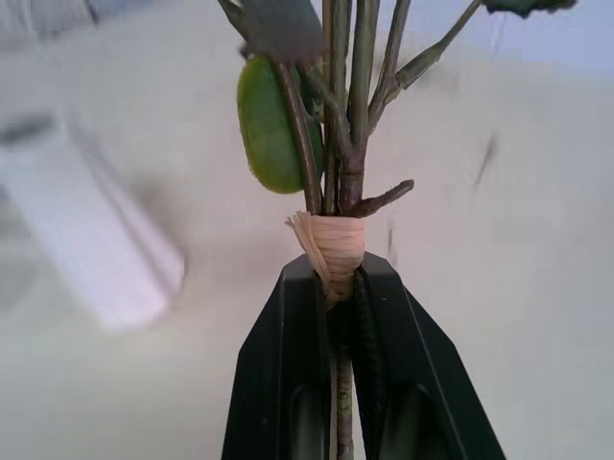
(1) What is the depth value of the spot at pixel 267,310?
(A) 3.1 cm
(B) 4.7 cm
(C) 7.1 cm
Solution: (C) 7.1 cm
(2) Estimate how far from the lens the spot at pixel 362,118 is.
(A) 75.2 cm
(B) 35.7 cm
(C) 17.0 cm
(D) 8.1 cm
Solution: (D) 8.1 cm
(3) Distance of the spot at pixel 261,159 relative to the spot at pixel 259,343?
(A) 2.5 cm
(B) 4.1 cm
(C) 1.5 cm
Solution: (B) 4.1 cm
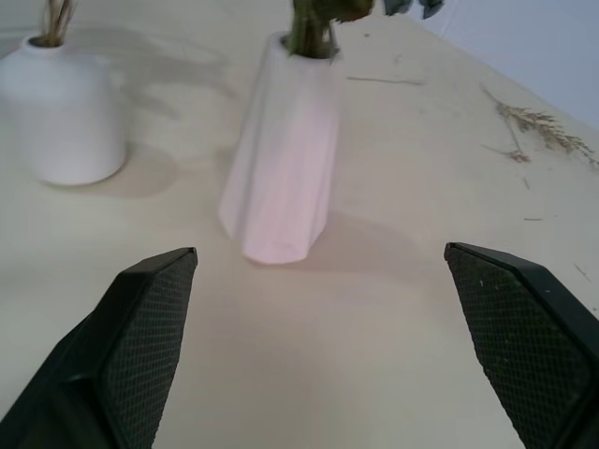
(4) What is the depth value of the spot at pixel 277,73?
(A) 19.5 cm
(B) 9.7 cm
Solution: (A) 19.5 cm
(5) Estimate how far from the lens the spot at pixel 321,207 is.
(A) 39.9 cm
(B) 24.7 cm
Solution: (B) 24.7 cm
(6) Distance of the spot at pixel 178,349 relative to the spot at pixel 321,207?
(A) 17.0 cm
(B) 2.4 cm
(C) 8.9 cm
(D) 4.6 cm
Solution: (A) 17.0 cm
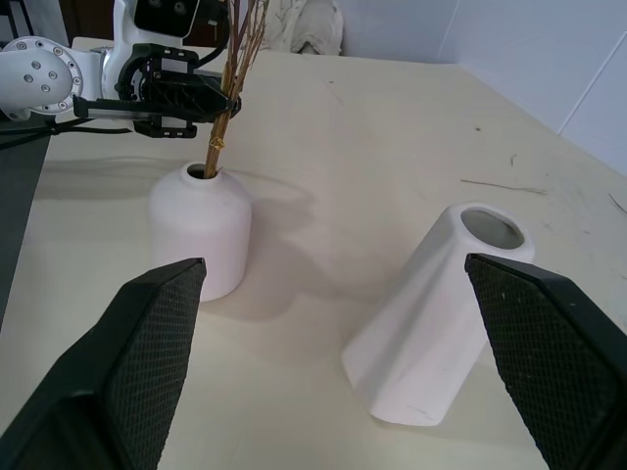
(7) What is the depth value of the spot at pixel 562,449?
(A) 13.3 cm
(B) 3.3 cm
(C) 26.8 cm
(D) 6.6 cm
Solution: (D) 6.6 cm
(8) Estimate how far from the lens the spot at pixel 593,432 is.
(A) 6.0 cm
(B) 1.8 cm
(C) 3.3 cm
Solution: (A) 6.0 cm
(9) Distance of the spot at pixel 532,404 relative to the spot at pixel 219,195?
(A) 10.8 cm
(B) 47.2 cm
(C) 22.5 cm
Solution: (C) 22.5 cm
